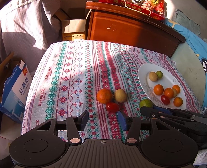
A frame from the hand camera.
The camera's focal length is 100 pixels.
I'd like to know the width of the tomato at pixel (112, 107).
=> 2.7 centimetres
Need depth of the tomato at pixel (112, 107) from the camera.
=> 18.5 centimetres
